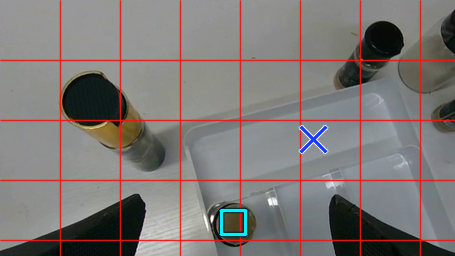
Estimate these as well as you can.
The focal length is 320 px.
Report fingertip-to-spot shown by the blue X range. 27.4 cm
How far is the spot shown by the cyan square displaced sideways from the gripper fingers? Left 0.4 cm
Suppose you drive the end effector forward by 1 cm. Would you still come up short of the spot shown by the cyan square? Yes
